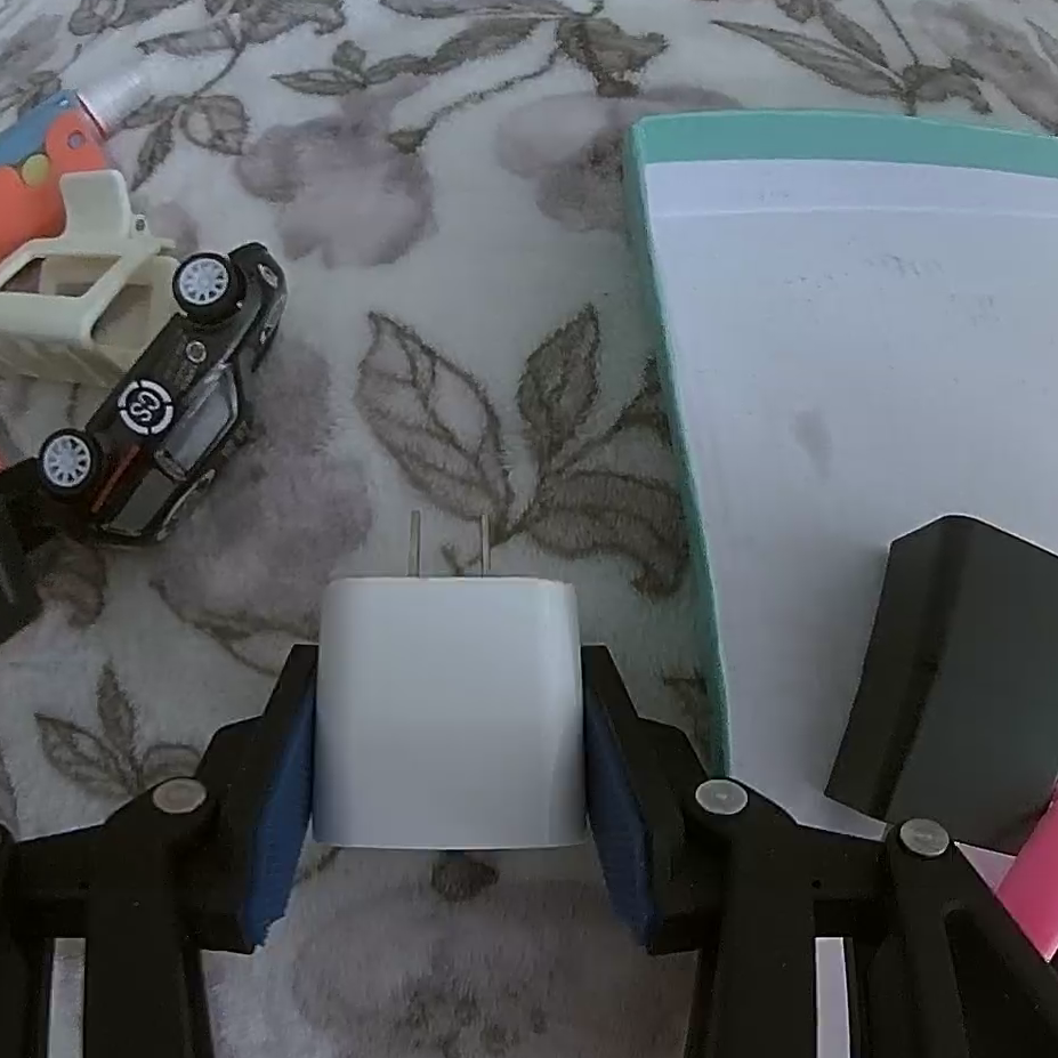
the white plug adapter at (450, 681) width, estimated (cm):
3.9
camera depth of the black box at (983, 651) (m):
0.083
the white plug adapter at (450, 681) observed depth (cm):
9.8
